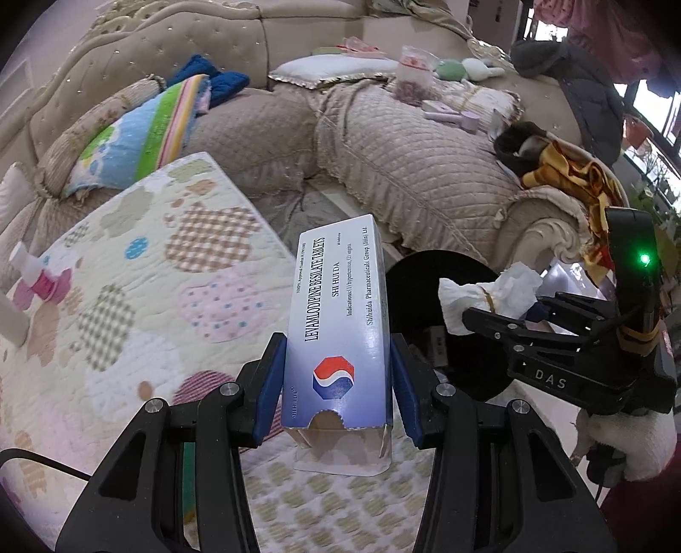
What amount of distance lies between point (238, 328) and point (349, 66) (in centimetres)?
136.8

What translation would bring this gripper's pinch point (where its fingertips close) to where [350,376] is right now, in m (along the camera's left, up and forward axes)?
(-0.005, -0.004, -0.031)

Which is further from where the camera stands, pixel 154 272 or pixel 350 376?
pixel 154 272

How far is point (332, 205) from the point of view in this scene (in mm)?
1081

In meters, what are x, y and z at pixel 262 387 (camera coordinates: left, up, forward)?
(0.025, -0.037, 0.081)

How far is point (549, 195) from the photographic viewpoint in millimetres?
410

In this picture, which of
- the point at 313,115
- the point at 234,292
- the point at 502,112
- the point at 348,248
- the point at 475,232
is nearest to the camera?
the point at 348,248

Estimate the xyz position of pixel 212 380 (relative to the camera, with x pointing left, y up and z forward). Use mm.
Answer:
(111, -92, 203)

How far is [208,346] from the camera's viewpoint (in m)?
0.222

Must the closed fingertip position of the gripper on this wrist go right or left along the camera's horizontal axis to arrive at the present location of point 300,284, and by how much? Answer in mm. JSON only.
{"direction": "left", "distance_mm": 19}

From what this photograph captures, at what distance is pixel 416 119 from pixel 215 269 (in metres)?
0.812

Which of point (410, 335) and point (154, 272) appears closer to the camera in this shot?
point (154, 272)

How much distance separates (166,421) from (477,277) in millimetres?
364

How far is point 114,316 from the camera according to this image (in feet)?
0.744

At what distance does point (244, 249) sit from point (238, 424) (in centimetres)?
24.9

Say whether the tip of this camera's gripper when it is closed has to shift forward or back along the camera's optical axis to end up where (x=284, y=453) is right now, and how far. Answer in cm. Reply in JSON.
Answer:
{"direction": "forward", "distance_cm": 4.3}

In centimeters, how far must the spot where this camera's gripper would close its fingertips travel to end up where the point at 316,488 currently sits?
13.4

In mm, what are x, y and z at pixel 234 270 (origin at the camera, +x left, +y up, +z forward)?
(113, 9, 273)

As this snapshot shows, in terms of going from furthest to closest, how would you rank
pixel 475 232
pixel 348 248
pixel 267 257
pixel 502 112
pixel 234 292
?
pixel 502 112
pixel 475 232
pixel 267 257
pixel 234 292
pixel 348 248

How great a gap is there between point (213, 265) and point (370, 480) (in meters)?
0.267

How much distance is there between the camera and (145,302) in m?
0.241

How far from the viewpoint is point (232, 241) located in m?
0.294

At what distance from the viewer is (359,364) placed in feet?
0.333

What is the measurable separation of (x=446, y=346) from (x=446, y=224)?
40.2cm

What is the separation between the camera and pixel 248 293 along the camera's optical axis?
0.844ft

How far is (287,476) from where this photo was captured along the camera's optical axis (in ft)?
0.532

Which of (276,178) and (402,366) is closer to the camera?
(402,366)
